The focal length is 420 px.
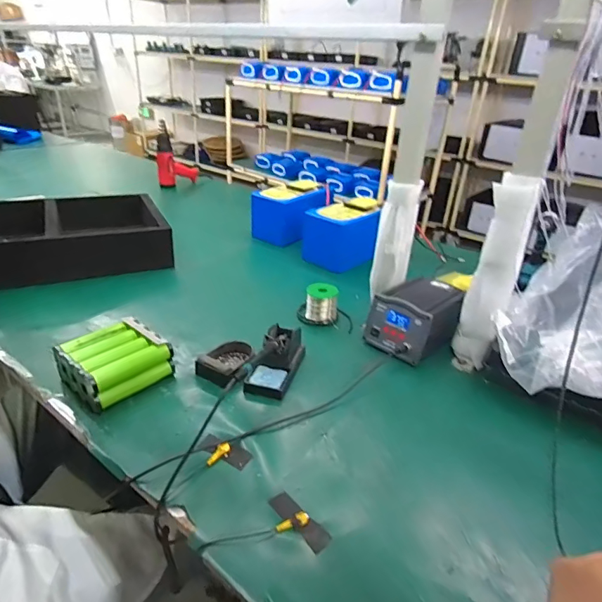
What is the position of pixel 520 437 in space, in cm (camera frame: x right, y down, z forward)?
(33.2, 20.6, 64.1)

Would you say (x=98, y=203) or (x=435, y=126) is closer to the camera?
(x=98, y=203)

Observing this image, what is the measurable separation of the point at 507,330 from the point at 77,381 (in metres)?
0.687

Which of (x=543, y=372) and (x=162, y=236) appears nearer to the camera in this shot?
(x=543, y=372)

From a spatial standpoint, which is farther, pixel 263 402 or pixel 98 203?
pixel 98 203

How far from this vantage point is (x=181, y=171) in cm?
179.6

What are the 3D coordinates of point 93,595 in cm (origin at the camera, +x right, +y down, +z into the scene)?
(-28.7, 40.7, 58.6)

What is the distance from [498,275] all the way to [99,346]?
2.216 feet

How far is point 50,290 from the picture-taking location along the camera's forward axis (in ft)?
3.205

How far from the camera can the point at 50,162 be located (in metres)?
2.398

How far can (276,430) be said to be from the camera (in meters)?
0.634

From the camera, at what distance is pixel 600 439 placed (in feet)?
2.181

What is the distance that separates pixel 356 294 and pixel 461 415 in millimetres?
433

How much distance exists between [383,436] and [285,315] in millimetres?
393

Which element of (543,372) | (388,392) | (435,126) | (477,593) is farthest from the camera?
(435,126)

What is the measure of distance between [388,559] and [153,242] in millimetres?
872

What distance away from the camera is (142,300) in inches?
40.09

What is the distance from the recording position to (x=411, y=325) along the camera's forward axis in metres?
0.788

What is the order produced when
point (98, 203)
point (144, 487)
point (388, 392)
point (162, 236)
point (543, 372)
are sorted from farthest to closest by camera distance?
point (98, 203) → point (162, 236) → point (388, 392) → point (543, 372) → point (144, 487)

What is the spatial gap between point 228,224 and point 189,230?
6.21 inches

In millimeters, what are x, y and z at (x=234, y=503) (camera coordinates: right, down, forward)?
(-83, 253, 528)

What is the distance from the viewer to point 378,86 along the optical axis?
1.752 metres

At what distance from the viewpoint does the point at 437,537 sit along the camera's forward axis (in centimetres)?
50.4
